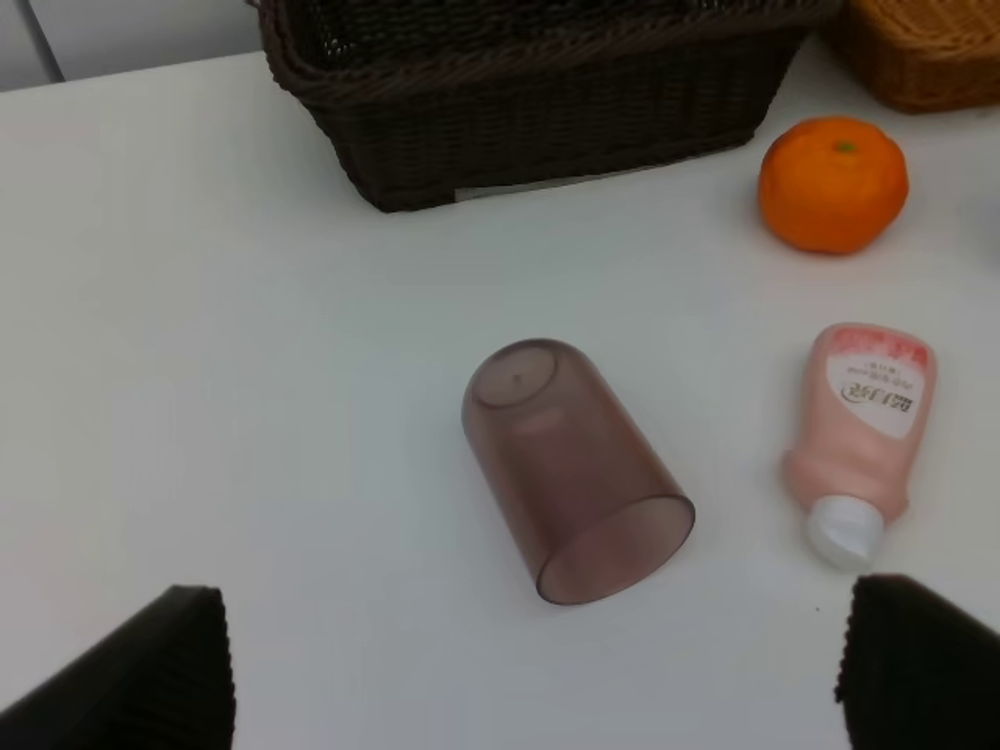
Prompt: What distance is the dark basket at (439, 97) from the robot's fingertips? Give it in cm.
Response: Roughly 35.5 cm.

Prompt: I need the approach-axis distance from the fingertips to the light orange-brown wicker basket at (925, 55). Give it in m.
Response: About 0.393 m, forward only.

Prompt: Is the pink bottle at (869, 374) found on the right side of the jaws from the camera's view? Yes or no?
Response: yes

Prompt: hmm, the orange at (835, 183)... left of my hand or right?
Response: Right, I think.

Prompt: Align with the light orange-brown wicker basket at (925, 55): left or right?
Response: The light orange-brown wicker basket at (925, 55)? right.

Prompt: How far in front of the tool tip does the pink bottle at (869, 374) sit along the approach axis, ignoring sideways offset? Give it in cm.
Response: 24.5 cm from the fingertips.

